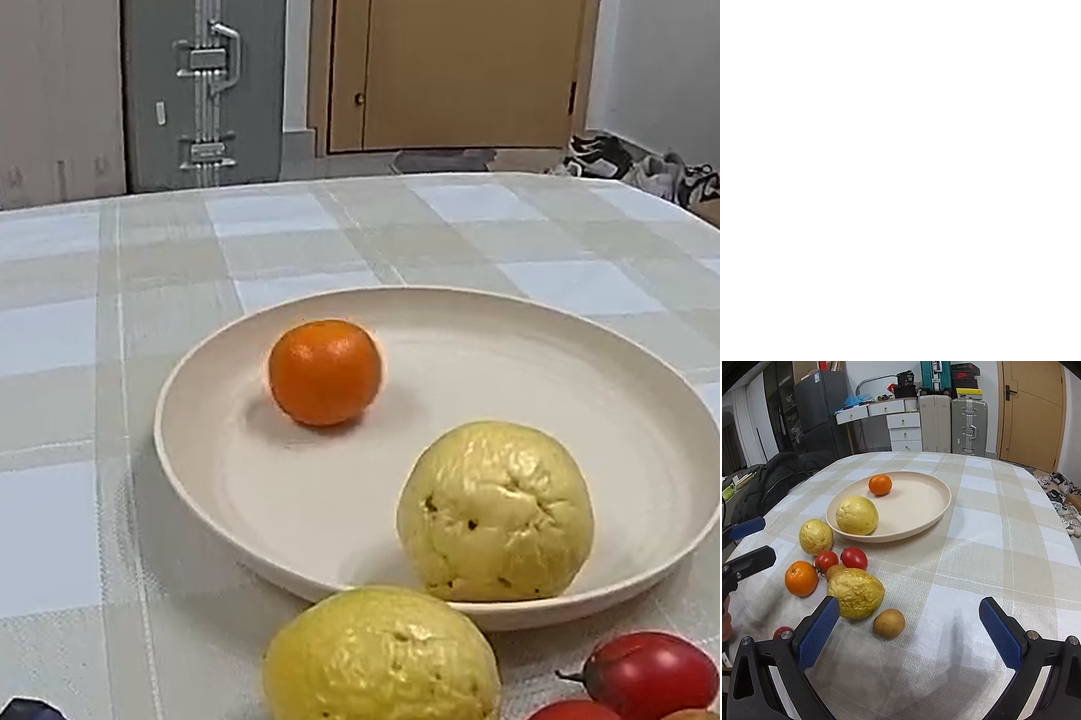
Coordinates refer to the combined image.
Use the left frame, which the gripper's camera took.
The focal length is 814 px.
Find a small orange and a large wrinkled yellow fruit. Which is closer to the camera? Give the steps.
Small orange: pixel (326, 371), depth ~ 31.9 cm
Large wrinkled yellow fruit: pixel (381, 691), depth ~ 18.7 cm
Depths: 18.7 < 31.9
Closer: large wrinkled yellow fruit
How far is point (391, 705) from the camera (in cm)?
18.6
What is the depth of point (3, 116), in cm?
161.5
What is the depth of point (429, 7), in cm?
265.9
